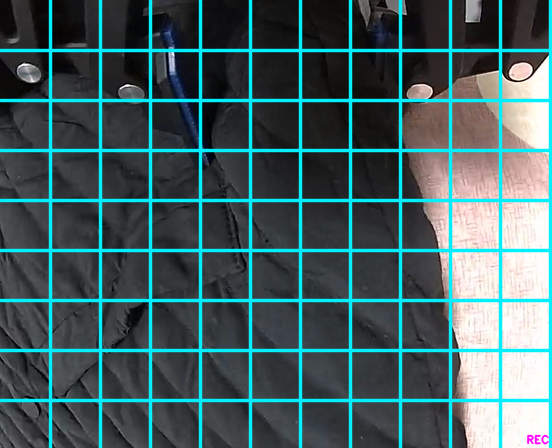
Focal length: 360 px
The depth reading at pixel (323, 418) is 4.0in.
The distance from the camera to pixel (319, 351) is 4.0in.
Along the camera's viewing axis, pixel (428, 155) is 4.6in out.
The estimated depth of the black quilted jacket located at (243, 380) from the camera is 4.4in.
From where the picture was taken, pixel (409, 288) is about 3.6in away.
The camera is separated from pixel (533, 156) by 4.1in.
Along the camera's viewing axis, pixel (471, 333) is 4.2in out.
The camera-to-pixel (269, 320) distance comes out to 4.2in.
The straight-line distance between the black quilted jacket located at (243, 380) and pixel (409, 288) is 2.4in.
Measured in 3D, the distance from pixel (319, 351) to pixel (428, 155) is 3.0in.
